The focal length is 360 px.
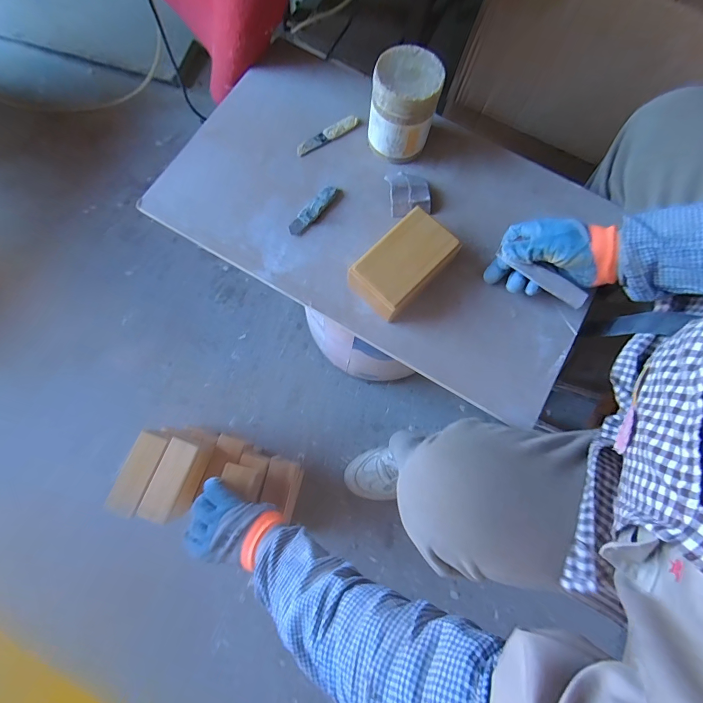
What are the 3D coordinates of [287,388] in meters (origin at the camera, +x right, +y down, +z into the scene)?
(-0.146, 0.084, 0.829)

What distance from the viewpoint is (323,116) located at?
53.5 cm

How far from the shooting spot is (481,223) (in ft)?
1.686

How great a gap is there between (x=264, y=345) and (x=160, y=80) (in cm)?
81.6

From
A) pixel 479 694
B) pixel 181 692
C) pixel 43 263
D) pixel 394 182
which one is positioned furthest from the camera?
pixel 43 263

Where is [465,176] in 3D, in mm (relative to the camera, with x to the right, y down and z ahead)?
(166, -254, 532)

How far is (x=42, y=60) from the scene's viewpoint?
1.029m

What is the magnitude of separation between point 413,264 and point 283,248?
17.8cm

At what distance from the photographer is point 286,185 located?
515 mm

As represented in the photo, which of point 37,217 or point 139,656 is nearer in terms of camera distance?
point 139,656

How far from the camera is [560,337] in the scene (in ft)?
1.574

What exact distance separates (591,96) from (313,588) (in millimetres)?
781

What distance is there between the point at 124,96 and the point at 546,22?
1057 mm

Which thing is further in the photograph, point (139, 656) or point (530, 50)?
point (139, 656)

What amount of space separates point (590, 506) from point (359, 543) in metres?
0.549

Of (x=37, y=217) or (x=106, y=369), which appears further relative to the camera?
(x=37, y=217)

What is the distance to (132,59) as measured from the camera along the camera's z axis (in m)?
1.000

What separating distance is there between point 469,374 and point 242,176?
0.417 meters

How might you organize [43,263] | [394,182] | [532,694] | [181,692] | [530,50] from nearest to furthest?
[532,694]
[394,182]
[530,50]
[181,692]
[43,263]

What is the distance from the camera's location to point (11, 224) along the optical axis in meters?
0.928

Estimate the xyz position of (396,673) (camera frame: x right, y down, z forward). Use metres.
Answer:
(0.033, 0.242, 0.276)

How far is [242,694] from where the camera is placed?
0.703 metres

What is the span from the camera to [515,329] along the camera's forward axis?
0.479 m
